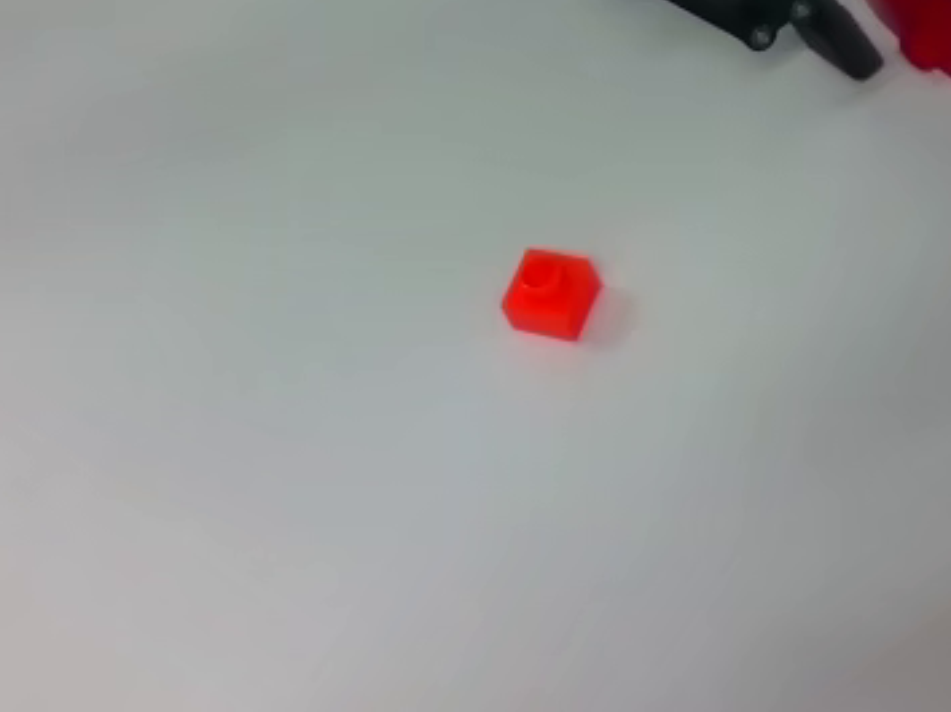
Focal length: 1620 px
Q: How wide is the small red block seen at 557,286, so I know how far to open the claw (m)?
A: 0.018m.
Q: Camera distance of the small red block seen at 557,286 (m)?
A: 0.343m.
